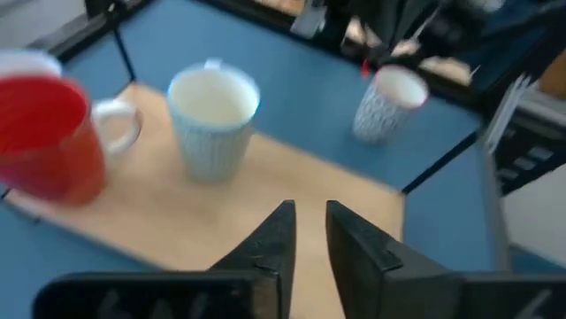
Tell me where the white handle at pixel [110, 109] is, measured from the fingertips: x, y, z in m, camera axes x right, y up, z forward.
[-0.162, 0.065, 0.137]
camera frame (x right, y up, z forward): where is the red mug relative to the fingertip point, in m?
[-0.175, 0.030, 0.094]
